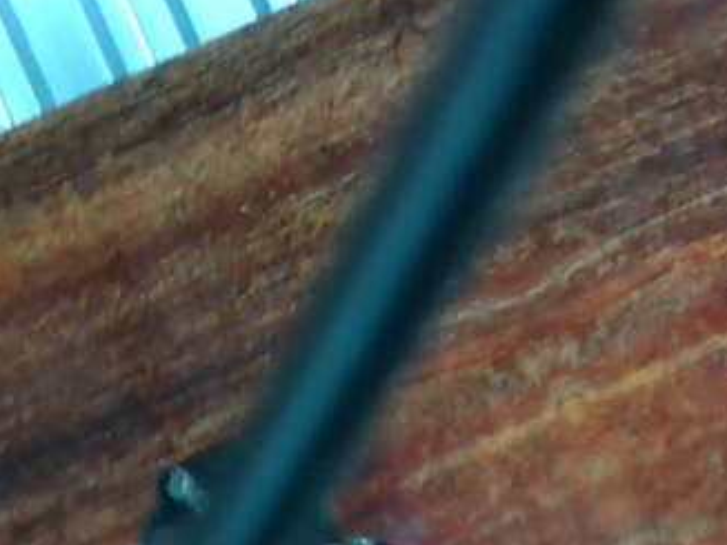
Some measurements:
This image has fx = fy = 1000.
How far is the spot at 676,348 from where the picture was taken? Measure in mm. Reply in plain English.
The z-distance from the camera to the spot at 676,348 is 534mm.
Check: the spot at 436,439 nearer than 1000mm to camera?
yes
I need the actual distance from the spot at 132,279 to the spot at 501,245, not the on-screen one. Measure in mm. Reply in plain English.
The distance from the spot at 132,279 to the spot at 501,245 is 189mm.
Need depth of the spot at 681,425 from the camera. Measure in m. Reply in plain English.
Along the camera's viewing axis, the spot at 681,425 is 0.533m out.
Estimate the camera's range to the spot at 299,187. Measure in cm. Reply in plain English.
Seen from the camera, the spot at 299,187 lies at a depth of 51.3cm.
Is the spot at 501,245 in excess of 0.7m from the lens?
no
